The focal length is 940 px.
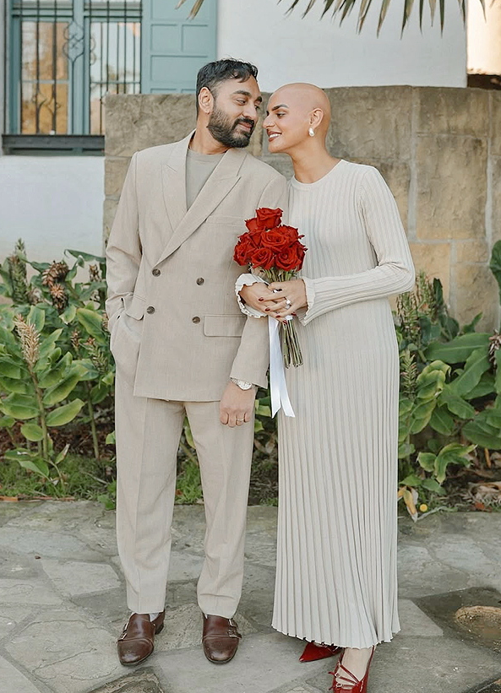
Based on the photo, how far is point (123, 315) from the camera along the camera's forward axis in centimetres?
314

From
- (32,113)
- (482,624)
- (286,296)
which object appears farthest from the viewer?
(32,113)

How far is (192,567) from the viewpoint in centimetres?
405

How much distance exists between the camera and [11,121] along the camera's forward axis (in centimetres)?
816

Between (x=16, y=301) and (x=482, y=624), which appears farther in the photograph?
(x=16, y=301)

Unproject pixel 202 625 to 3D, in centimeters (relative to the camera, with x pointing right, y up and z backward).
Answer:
(-18, -102, -343)

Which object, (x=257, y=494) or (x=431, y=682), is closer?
(x=431, y=682)

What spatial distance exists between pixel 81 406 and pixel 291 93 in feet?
8.51

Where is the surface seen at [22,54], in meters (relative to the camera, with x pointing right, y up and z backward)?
(-2.01, 2.57, -8.23)

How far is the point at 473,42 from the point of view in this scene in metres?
10.9

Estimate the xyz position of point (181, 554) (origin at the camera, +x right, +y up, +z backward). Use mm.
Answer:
(-310, -934, -4203)

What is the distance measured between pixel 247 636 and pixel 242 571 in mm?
269

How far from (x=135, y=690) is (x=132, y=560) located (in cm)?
44

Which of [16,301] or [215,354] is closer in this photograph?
[215,354]

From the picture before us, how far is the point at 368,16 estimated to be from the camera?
270 inches

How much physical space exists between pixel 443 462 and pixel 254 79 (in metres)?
2.57

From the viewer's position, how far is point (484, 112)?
17.9 ft

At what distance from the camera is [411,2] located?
3743mm

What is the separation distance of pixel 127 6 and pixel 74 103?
0.96m

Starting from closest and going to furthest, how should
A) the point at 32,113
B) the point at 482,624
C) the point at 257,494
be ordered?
the point at 482,624, the point at 257,494, the point at 32,113

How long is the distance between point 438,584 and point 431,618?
37 centimetres

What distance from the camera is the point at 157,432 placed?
3.15 m

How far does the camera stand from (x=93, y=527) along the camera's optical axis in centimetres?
459
